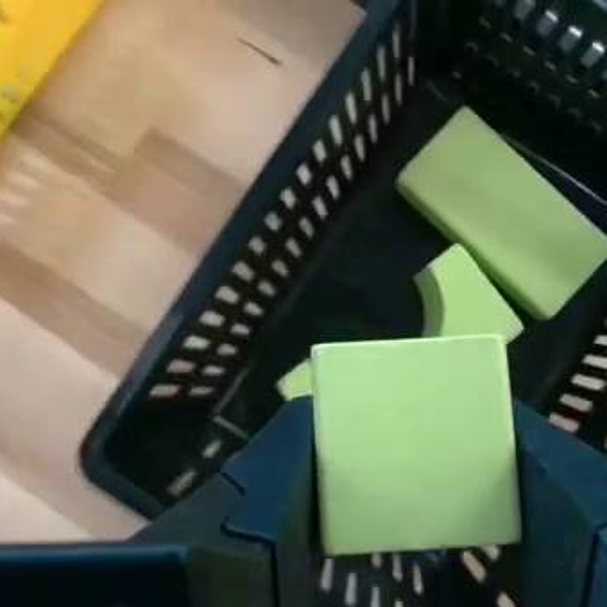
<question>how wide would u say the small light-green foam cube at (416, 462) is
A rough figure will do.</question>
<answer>About 3 centimeters, judging by the image.</answer>
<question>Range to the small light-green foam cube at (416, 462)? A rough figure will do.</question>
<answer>9 centimeters.</answer>
